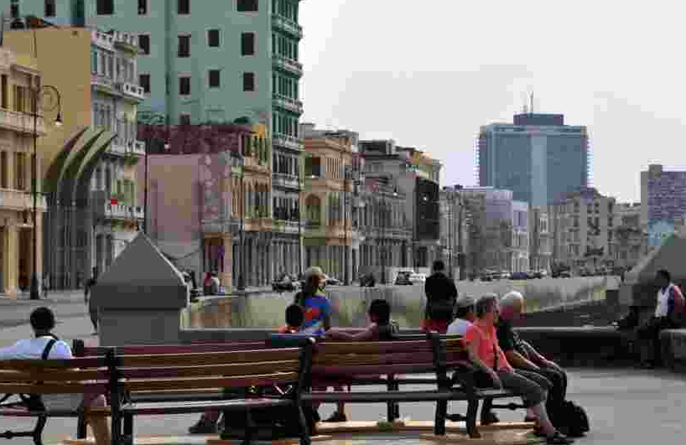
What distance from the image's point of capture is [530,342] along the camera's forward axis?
102ft

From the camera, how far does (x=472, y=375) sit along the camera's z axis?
1777 centimetres

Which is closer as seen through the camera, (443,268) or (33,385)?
(33,385)

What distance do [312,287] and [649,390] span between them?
5.76 m

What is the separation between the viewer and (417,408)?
22386 mm

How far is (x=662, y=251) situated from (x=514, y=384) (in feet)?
65.5

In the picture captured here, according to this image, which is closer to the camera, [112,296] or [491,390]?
[491,390]

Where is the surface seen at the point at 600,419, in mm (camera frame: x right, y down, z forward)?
(2448, 1877, 20227)

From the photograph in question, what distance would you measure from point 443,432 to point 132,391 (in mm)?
2738

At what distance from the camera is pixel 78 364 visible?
16.3 m

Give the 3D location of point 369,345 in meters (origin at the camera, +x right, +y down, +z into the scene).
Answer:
(0.22, 1.03, 17.78)

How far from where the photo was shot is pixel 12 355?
17005 mm

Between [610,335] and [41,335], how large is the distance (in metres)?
15.3

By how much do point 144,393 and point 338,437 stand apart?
201 cm

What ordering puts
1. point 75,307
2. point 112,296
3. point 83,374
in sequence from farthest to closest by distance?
point 75,307
point 112,296
point 83,374

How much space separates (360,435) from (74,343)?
2.77m

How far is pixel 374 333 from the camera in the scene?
748 inches

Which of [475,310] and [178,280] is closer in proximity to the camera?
[475,310]

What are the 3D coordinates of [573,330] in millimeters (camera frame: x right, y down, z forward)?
(3391, 1593, 31265)

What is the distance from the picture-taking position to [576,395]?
24199 mm

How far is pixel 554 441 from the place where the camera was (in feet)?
56.6

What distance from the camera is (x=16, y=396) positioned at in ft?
83.7

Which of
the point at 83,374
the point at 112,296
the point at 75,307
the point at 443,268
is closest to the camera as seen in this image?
the point at 83,374
